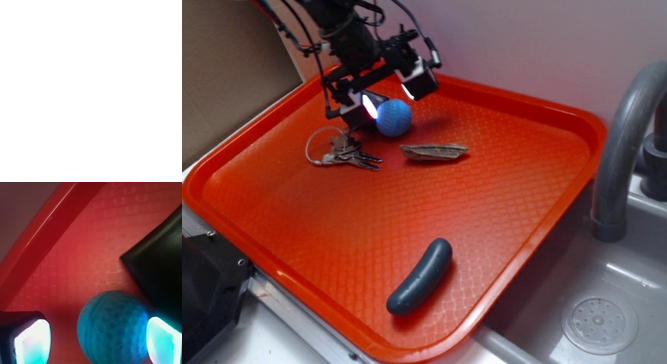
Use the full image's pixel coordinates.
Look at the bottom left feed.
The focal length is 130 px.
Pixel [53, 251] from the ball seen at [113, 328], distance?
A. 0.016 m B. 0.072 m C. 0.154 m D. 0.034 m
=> B
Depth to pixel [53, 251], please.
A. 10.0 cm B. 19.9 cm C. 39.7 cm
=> A
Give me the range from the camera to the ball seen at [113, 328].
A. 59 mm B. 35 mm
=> A
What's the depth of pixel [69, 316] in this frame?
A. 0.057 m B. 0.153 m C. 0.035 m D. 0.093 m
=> D
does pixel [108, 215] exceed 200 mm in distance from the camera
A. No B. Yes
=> A
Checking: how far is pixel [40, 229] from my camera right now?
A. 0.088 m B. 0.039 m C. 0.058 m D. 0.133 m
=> A
